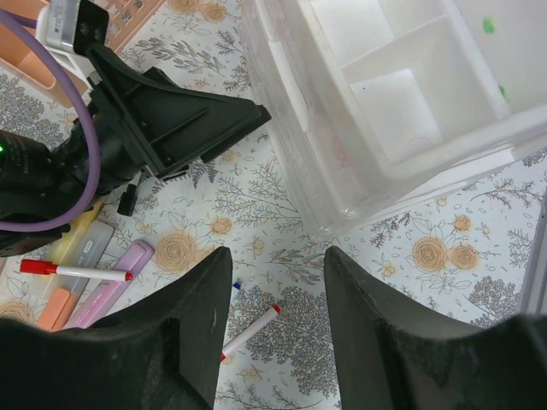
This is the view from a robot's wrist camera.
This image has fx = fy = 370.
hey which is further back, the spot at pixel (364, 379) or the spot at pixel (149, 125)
the spot at pixel (149, 125)
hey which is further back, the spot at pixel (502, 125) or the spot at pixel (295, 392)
the spot at pixel (295, 392)
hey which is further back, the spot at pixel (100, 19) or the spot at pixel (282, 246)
the spot at pixel (282, 246)
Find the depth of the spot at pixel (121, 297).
about 0.377 m
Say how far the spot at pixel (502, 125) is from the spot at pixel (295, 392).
about 0.314 m
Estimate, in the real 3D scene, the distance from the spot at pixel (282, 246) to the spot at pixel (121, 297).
about 0.174 m
